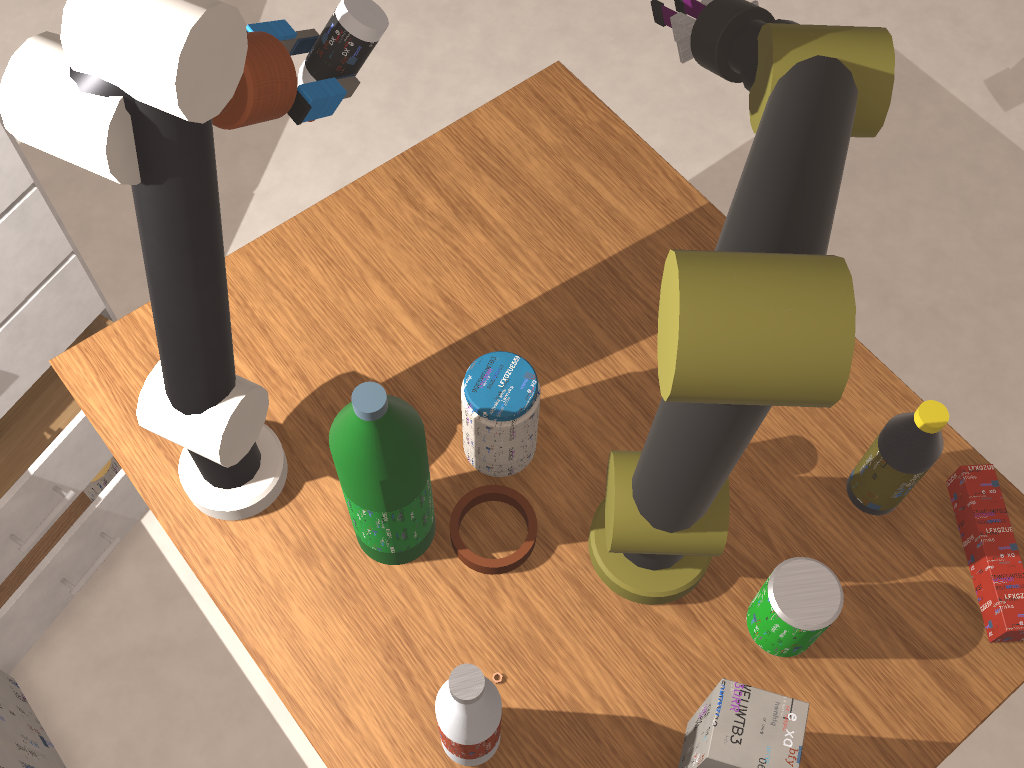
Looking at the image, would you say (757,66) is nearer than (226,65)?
No

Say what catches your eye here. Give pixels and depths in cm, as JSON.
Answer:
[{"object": "box", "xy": [990, 550], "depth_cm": 117.9}, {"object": "bottle", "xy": [898, 459], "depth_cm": 112.8}]

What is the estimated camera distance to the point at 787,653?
45.29 inches

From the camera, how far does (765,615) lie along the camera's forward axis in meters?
1.111

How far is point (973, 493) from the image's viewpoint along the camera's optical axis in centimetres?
121.0

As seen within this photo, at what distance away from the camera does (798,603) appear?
1082mm

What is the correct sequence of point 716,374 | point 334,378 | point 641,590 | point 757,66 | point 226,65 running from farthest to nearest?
point 334,378 → point 641,590 → point 757,66 → point 226,65 → point 716,374

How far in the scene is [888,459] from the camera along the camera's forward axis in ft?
3.746

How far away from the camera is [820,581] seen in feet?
3.586

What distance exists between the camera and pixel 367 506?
1061 millimetres

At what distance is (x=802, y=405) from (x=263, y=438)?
2.249ft

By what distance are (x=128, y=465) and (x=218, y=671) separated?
2.420 feet

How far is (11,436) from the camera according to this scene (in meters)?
1.883

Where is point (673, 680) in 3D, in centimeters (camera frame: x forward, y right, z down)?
(115.5, 16.7, 30.7)

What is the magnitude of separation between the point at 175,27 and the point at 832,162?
49.5 centimetres

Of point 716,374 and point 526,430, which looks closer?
point 716,374

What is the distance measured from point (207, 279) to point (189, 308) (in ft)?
0.109

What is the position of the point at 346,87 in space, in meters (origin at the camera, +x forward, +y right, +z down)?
(1.045, -0.155, -0.277)
